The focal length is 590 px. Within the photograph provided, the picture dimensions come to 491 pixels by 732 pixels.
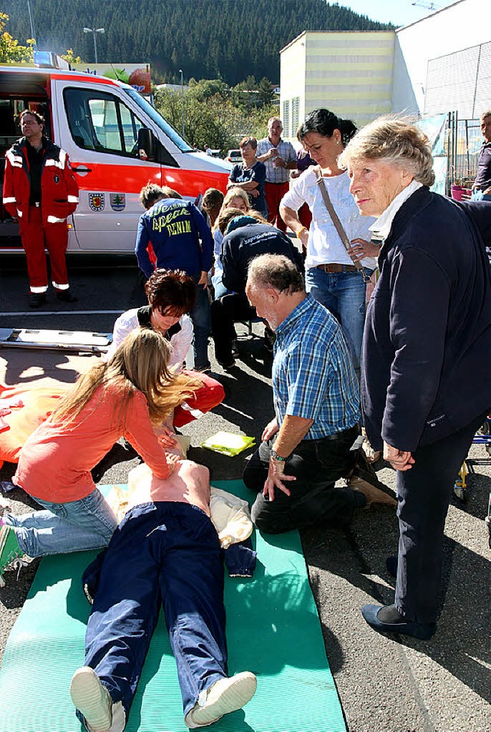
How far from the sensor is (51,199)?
6977 mm

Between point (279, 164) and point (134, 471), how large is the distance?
679 cm

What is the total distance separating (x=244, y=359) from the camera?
18.9ft

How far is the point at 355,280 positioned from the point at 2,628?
9.47 feet

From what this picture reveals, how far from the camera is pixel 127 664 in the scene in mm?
2150

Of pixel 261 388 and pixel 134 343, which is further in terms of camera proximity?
pixel 261 388

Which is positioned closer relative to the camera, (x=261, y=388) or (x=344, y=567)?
(x=344, y=567)

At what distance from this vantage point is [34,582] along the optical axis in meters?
2.87

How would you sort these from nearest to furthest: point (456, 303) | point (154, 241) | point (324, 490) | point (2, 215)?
point (456, 303) < point (324, 490) < point (154, 241) < point (2, 215)

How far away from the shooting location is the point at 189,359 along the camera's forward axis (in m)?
5.74

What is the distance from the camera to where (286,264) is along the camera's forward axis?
289cm

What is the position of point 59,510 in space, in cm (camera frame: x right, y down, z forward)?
(-90, 70, 287)

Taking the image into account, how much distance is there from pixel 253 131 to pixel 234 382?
50707mm

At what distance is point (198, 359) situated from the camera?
5281mm

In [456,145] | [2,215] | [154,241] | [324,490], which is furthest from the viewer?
[456,145]

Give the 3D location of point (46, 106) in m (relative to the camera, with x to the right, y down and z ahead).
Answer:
(-2.97, -3.86, 8.81)

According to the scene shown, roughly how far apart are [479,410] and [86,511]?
185 cm

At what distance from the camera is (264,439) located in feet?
11.0

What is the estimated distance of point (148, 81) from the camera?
2641cm

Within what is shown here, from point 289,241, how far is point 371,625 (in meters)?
3.22

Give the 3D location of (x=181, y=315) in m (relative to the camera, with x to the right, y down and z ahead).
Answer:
(-0.42, -0.33, 3.85)

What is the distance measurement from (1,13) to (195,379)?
20.6 metres

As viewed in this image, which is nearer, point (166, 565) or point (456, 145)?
point (166, 565)
